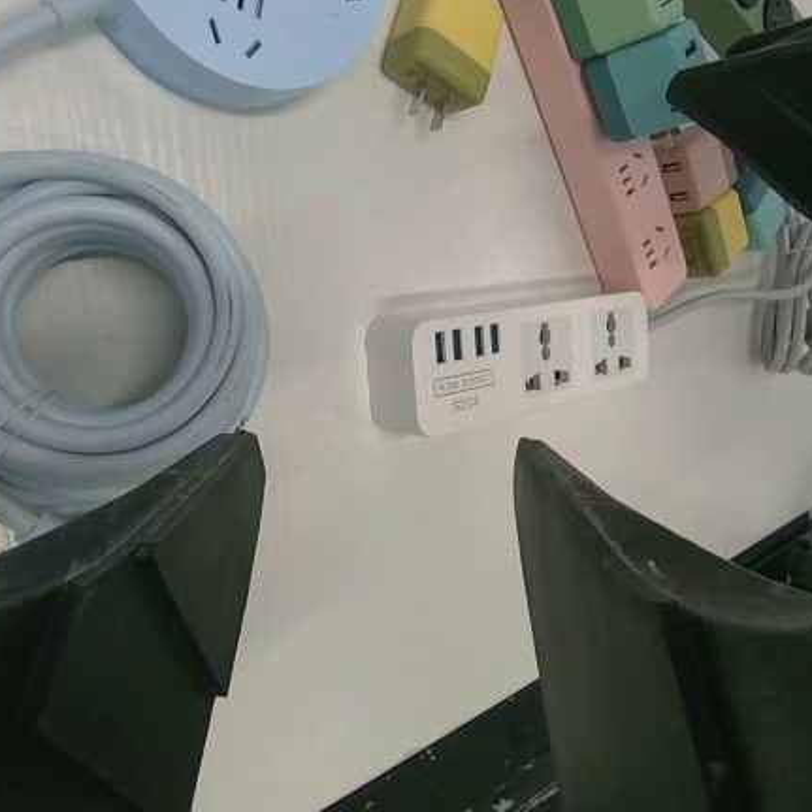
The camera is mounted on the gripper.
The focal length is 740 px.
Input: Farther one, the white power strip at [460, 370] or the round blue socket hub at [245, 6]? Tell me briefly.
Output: The white power strip, by depth.
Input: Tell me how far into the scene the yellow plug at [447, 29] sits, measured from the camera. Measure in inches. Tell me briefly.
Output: About 11.6 inches.
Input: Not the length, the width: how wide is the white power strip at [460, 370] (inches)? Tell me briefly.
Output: Just about 1.9 inches.
